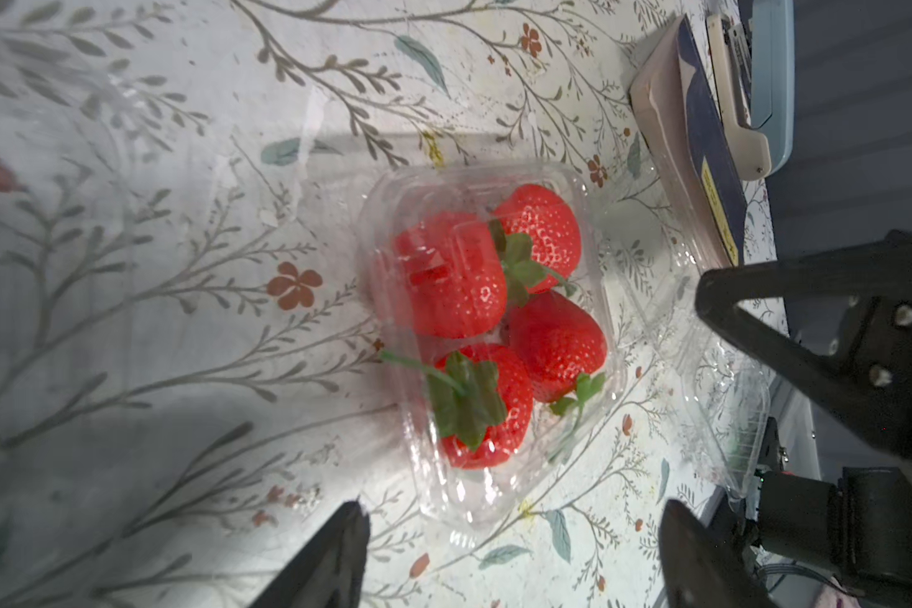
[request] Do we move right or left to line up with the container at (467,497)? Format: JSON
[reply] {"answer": "left"}
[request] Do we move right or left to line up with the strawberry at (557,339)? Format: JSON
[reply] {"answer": "right"}
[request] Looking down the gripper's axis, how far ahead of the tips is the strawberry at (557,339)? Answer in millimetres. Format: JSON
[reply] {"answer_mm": 60}
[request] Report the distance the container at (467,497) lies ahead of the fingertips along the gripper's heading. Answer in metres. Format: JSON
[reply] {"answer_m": 0.048}
